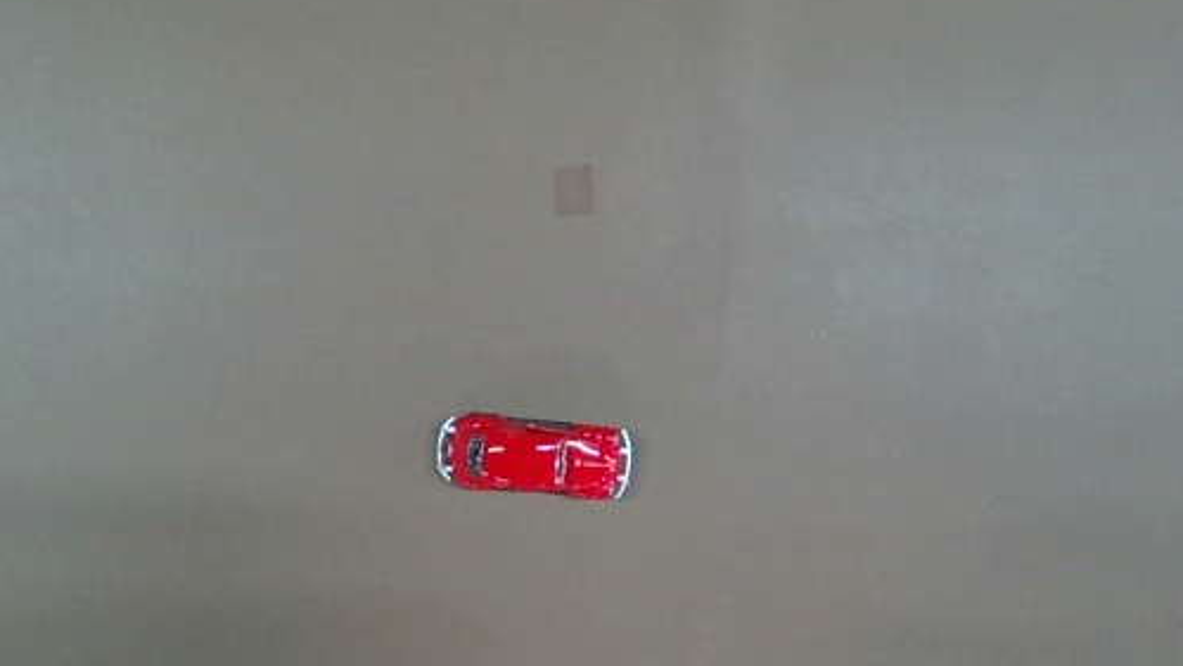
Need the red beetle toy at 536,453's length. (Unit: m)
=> Roughly 0.118 metres at its longest.
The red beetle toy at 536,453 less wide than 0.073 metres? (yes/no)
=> yes
